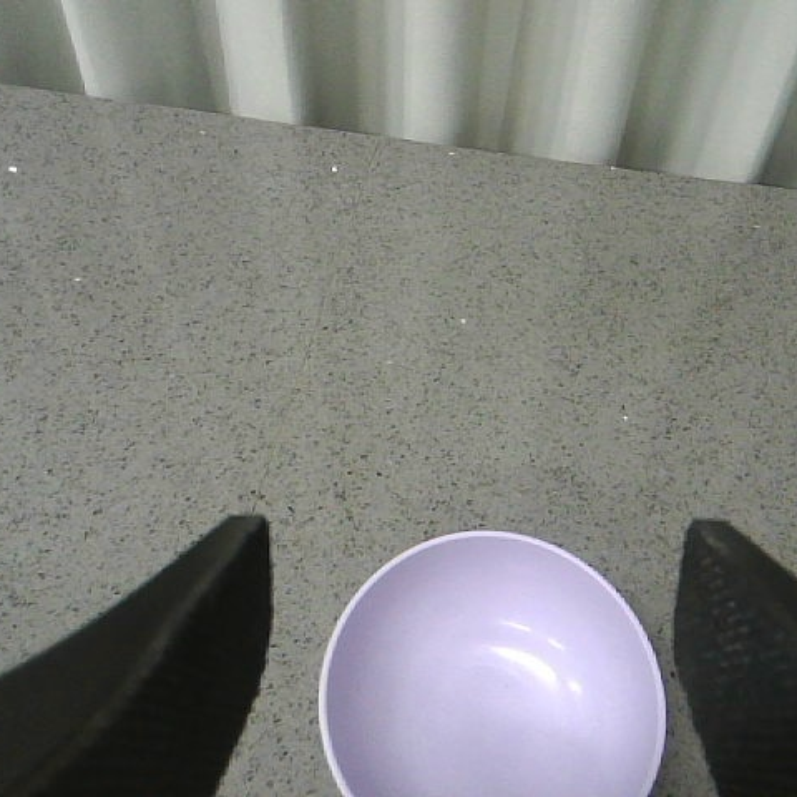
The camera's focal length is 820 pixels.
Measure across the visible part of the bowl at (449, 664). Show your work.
Physical size ≈ 13.0 cm
Opposite edges: (322, 664), (656, 664)
Size in the image = 656 - 322 = 334 px
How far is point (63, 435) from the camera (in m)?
0.450
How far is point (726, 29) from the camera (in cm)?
60.7
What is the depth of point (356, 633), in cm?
33.7
